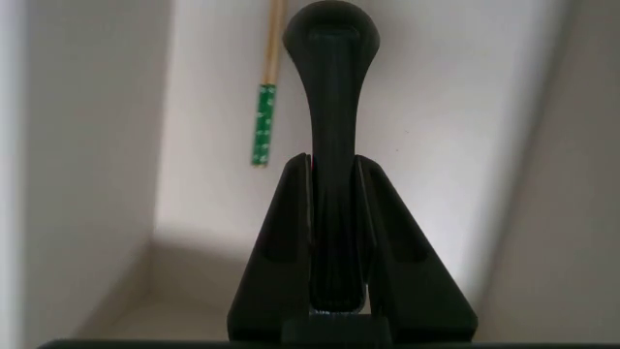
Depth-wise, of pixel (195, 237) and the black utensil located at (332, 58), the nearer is the black utensil located at (332, 58).
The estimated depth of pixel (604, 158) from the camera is 8 inches.
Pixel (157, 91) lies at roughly 11 inches from the camera.
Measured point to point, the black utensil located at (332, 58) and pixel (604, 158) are 7 inches apart.
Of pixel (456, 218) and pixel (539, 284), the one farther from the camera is pixel (456, 218).
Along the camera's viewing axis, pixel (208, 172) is 12 inches out.
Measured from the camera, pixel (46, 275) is 8 inches away.
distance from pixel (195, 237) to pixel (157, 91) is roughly 6 inches
